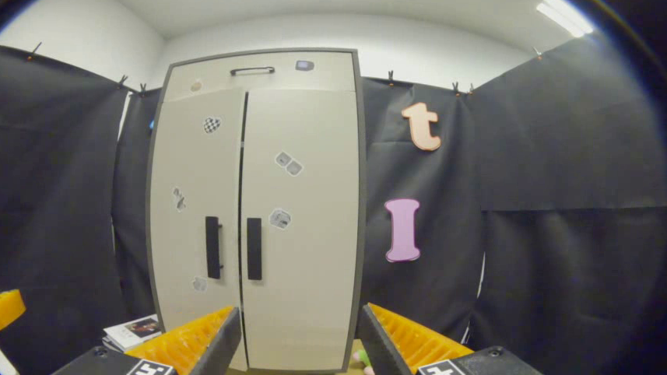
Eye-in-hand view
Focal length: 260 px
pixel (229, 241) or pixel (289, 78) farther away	Pixel (289, 78).
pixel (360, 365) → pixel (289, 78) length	105 cm.
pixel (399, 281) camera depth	107 cm.
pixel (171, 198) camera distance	50 cm.
